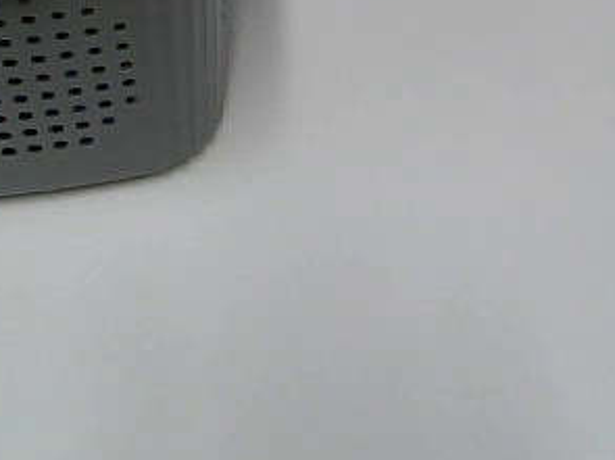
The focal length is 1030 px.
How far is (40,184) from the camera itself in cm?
43.1

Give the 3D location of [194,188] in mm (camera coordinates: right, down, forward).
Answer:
(-49, -18, 447)

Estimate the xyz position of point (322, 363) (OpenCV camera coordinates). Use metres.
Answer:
(0.005, 0.050, 0.401)

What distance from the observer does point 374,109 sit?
0.478 meters

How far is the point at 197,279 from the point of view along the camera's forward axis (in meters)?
0.420

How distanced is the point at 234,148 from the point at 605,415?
0.617ft

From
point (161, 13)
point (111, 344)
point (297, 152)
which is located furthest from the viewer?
point (297, 152)

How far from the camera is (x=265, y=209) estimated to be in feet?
1.450

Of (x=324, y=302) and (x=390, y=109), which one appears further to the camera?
(x=390, y=109)

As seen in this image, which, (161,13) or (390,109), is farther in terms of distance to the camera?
(390,109)

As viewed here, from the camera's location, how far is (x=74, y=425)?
1.258 feet

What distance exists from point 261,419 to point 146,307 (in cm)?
6.6

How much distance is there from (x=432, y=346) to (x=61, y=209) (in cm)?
16.6

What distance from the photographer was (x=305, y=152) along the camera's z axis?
0.461 meters

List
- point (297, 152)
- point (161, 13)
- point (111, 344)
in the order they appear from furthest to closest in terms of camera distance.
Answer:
point (297, 152) > point (111, 344) > point (161, 13)

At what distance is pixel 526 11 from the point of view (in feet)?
1.701

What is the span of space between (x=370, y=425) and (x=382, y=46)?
0.198 metres

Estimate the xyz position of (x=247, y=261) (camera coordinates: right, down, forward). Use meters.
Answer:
(-0.025, 0.013, 0.426)

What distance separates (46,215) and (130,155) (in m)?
0.045

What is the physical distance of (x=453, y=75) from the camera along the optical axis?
49.1 centimetres

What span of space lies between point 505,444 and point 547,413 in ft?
0.069

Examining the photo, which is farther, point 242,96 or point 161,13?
point 242,96

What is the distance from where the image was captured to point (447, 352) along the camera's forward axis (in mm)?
405
